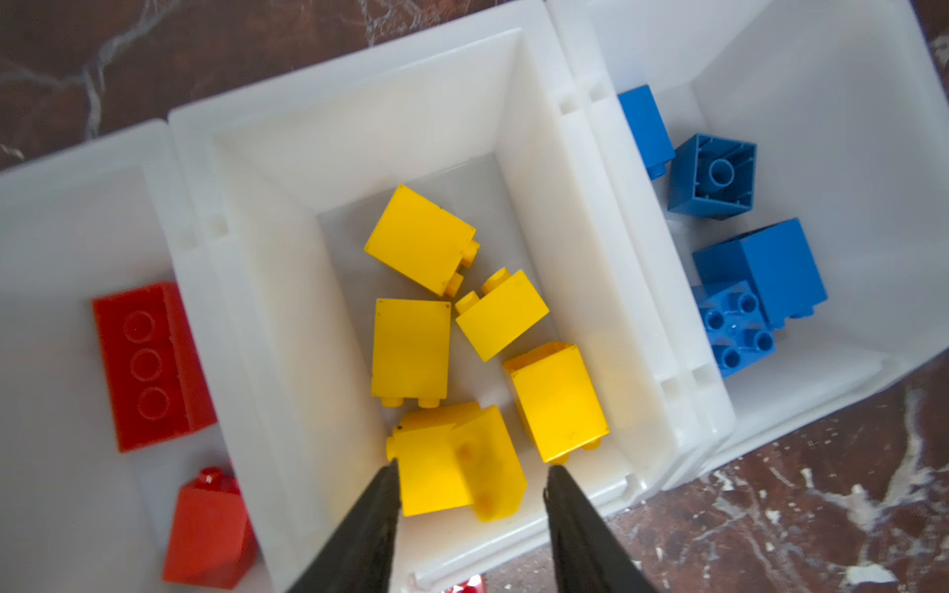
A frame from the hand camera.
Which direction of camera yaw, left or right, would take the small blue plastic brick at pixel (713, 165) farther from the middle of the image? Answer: Left.
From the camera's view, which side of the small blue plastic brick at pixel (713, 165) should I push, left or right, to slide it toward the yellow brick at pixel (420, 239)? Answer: Right.
